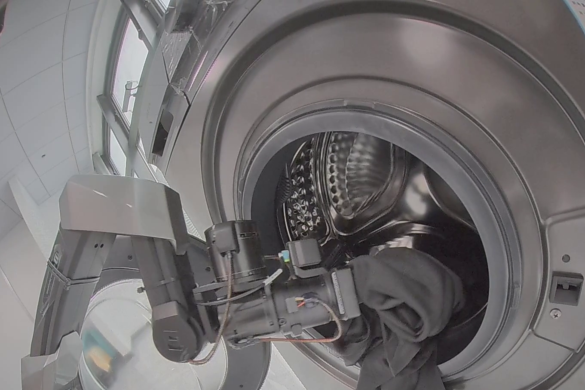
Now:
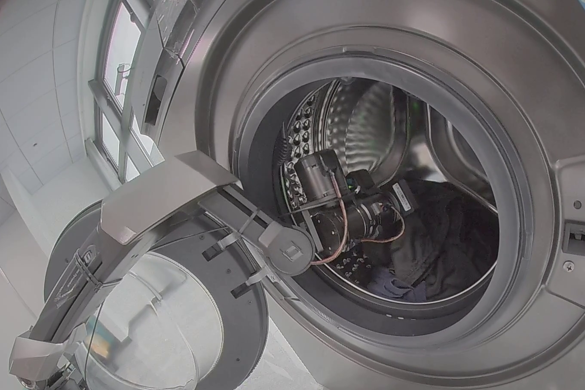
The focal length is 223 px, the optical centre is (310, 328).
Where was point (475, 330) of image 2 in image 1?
[467, 366]
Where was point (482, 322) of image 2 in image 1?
[474, 360]
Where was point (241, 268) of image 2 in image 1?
hidden
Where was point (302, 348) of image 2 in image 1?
[304, 373]
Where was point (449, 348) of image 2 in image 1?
[443, 382]
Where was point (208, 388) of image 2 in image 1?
out of view
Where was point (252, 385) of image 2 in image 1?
out of view
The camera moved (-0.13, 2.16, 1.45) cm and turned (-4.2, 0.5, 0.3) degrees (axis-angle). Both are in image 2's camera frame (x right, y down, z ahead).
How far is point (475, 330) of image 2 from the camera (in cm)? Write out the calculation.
In image 1: (467, 366)
Lens distortion: too large to triangulate
Estimated depth ≈ 18.2 cm
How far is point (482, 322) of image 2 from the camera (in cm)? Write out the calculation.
In image 1: (474, 360)
Lens distortion: too large to triangulate
Estimated depth ≈ 17.0 cm
